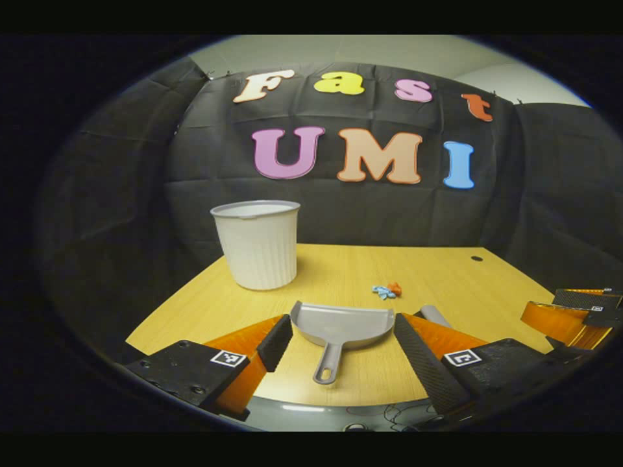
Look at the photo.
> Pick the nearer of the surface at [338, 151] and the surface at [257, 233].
the surface at [257, 233]
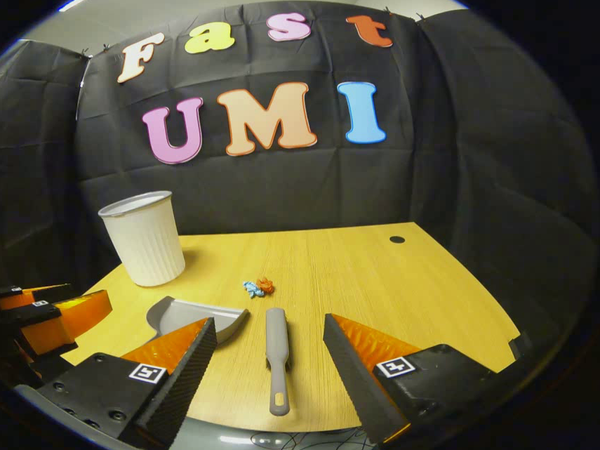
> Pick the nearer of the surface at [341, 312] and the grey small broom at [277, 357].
the grey small broom at [277, 357]
